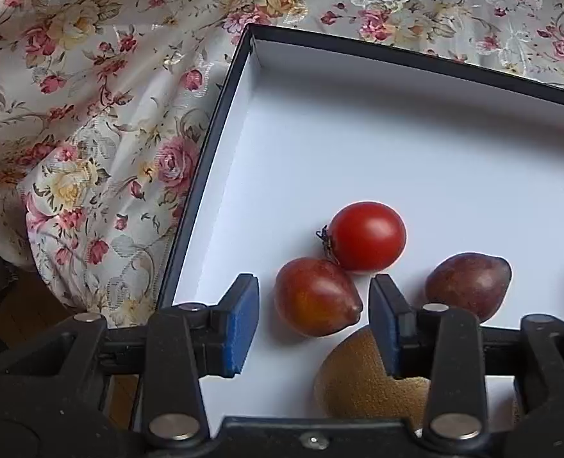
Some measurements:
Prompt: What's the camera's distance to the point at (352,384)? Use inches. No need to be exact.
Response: 7 inches.

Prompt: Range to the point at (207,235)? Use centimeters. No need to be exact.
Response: 24 centimeters.

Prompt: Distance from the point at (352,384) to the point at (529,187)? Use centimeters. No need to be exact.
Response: 14 centimeters.

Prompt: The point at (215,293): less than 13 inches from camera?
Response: Yes.

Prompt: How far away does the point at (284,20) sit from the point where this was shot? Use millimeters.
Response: 273 millimeters.

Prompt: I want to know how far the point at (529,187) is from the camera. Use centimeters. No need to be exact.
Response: 23 centimeters.

